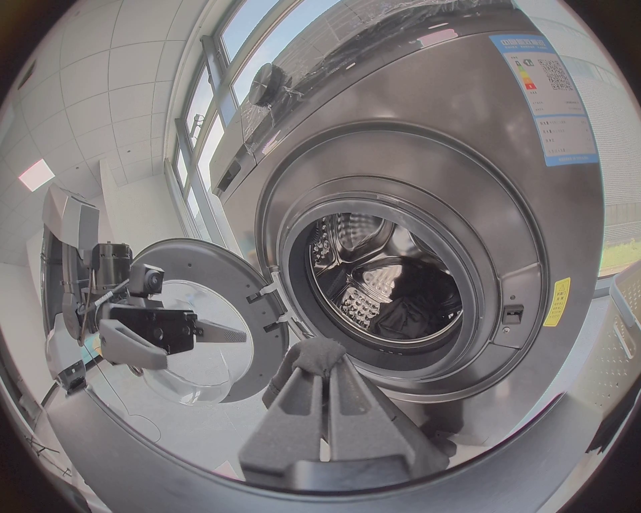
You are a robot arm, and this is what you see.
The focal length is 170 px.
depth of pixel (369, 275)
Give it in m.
0.567 metres or so.

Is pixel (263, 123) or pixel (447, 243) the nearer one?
Pixel (447, 243) is nearer.

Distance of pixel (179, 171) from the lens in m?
Depth: 2.611 metres.

